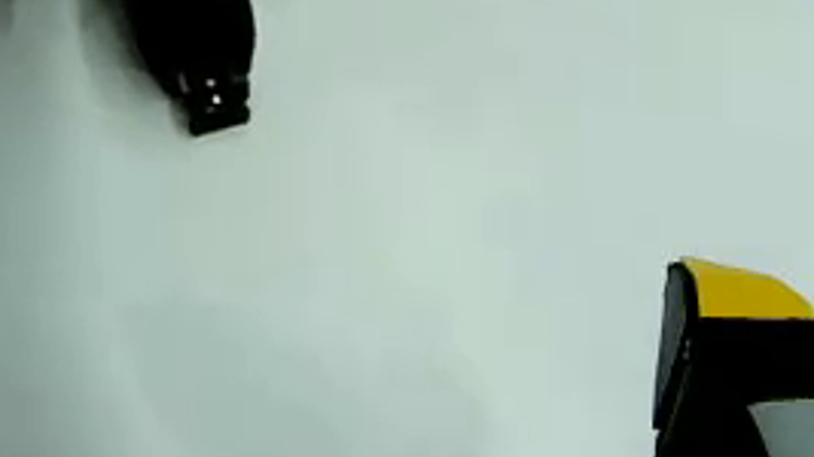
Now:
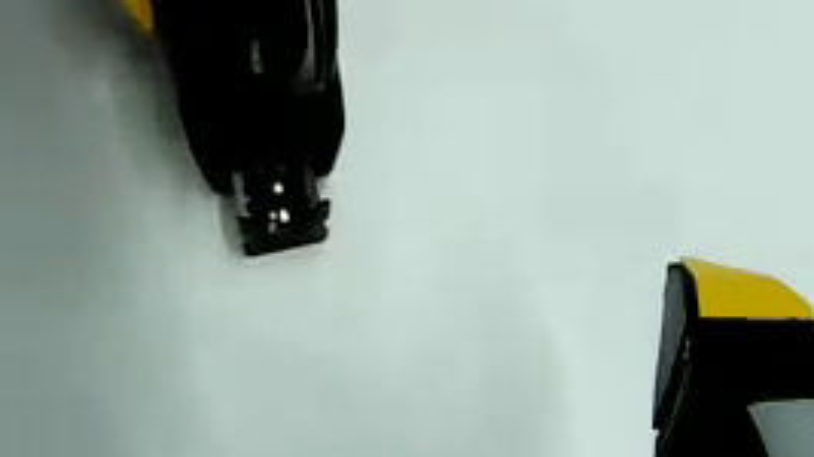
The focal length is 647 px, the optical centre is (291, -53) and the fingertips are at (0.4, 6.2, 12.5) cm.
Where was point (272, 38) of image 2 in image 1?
out of view
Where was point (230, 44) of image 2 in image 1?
out of view
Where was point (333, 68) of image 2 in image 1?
out of view
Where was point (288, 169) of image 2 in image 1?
[218, 68]
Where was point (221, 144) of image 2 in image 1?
[168, 51]
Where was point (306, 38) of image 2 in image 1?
out of view
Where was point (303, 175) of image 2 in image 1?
[229, 71]
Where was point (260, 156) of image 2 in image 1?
[197, 60]
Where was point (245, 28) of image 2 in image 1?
out of view
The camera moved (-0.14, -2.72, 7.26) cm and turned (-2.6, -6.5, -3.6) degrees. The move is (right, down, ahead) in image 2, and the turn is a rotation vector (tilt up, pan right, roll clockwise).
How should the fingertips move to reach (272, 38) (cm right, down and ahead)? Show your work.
Match in image 1: out of view, so can't triangulate
Depth by eye ≈ 15.4 cm
Right of the camera = (x - centre x) · depth / focal length = (272 - 291) · 15.4 / 647 = -0.5 cm
Down from the camera = (y - centre y) · depth / focal length = (38 - (-53)) · 15.4 / 647 = 2.2 cm
Offset = (right, down, depth) - fingertips = (-0.5, 2.2, 15.4) - (0.4, 6.2, 12.5) = (-0.9, -4.0, 2.9) cm
Would closing now pinch that exact spot? no
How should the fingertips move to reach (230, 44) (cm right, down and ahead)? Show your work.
Match in image 1: out of view, so can't triangulate
Depth by eye ≈ 15.4 cm
Right of the camera = (x - centre x) · depth / focal length = (230 - 291) · 15.4 / 647 = -1.5 cm
Down from the camera = (y - centre y) · depth / focal length = (44 - (-53)) · 15.4 / 647 = 2.3 cm
Offset = (right, down, depth) - fingertips = (-1.5, 2.3, 15.4) - (0.4, 6.2, 12.5) = (-1.9, -3.9, 2.9) cm
Would closing now pinch that exact spot? no
